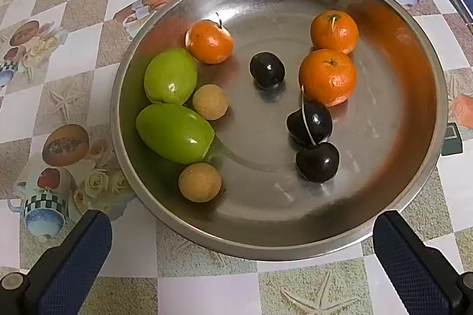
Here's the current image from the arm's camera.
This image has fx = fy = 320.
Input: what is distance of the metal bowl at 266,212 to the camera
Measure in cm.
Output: 20 centimetres
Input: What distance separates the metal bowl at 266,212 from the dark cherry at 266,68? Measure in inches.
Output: 4 inches
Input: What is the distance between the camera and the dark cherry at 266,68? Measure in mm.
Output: 225 millimetres
